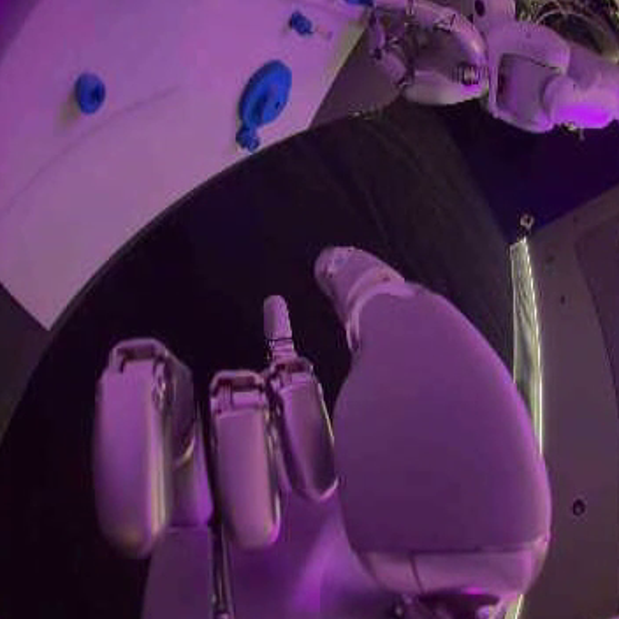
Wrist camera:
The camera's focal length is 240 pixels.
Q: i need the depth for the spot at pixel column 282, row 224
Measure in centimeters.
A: 29 cm
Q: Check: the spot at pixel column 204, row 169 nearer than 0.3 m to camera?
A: yes
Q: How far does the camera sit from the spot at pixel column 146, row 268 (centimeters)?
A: 19 cm
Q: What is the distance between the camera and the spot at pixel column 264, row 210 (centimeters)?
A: 28 cm
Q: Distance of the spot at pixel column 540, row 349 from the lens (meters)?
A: 1.33 m
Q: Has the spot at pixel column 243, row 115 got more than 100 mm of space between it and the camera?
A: yes
